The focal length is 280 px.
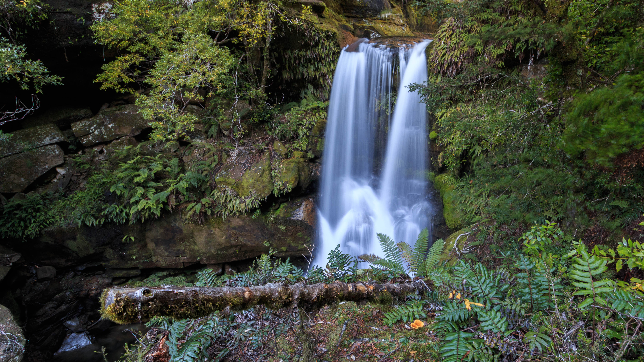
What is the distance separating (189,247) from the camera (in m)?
7.82

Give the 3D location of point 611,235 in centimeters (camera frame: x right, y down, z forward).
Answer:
(348, 66, 309)

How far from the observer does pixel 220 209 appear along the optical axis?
25.2ft

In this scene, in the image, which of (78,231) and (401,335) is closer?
(401,335)

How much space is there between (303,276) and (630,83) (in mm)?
3336

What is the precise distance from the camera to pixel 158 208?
738cm

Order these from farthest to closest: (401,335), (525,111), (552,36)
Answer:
(525,111) → (552,36) → (401,335)

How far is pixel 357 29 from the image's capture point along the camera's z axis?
33.8 feet

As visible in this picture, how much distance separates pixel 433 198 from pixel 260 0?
22.0 ft

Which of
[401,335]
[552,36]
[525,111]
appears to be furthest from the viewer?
[525,111]

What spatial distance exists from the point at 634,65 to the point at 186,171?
28.7 ft

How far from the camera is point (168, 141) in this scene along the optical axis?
879 cm

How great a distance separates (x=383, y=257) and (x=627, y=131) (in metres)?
4.09

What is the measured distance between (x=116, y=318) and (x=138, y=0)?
24.7 ft

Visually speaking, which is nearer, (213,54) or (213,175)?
(213,54)

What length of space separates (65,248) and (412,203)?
9124 mm

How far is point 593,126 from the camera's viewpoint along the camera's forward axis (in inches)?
80.1

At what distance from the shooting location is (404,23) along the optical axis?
37.0 ft

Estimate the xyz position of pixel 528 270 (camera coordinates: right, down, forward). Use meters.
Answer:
(1.50, 0.65, 1.92)

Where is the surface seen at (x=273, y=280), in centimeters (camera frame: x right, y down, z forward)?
(-49, 102, 290)

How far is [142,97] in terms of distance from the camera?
260 inches

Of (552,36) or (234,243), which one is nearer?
(552,36)

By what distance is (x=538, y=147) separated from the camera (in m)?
3.65
